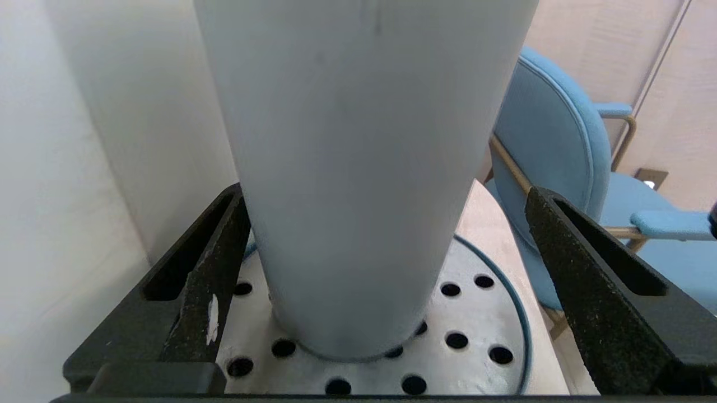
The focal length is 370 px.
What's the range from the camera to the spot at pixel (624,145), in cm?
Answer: It's 106.9 cm away.
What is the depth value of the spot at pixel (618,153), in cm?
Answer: Estimated at 109.6 cm.
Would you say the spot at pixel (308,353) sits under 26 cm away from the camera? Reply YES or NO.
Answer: YES
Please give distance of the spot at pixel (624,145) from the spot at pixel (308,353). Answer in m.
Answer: My estimate is 1.256 m.
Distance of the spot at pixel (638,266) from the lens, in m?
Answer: Roughly 0.090 m from the viewpoint.
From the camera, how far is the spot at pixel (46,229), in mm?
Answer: Estimated at 89 mm.
